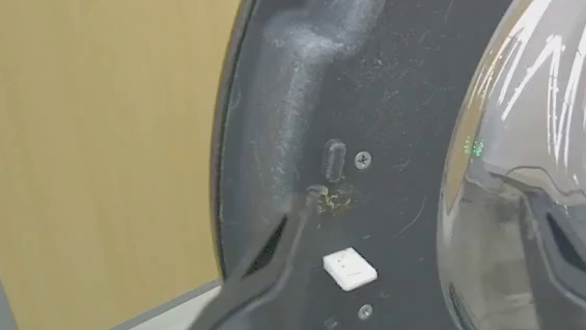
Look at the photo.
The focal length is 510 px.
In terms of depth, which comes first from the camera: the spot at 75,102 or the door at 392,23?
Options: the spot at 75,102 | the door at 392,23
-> the door at 392,23
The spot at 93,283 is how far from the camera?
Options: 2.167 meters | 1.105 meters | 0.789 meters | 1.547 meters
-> 0.789 meters
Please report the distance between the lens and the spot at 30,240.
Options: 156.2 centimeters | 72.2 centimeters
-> 72.2 centimeters
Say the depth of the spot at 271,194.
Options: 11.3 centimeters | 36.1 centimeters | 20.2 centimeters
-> 20.2 centimeters
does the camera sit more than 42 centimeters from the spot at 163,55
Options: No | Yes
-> Yes
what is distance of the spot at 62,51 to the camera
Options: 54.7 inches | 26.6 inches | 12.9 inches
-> 26.6 inches
